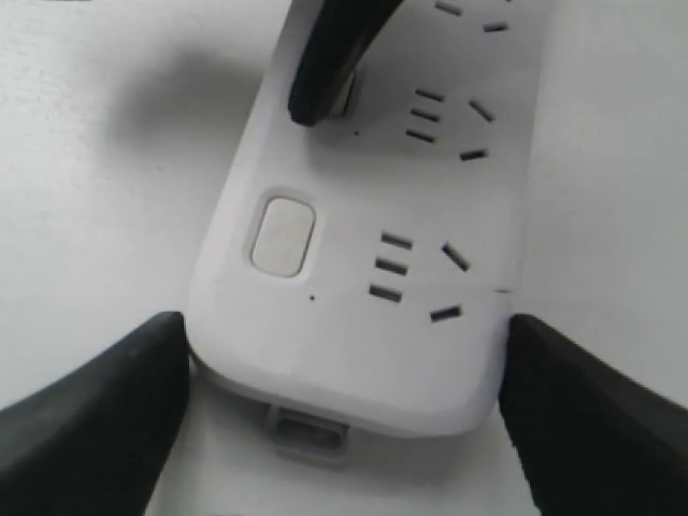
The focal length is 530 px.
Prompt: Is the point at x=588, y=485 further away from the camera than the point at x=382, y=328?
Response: No

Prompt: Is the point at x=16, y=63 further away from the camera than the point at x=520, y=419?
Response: Yes

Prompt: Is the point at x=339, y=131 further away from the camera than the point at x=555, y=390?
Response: Yes

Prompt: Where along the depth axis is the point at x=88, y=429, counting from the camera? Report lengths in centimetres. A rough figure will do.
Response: 7

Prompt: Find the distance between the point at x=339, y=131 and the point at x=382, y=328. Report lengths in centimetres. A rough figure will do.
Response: 5

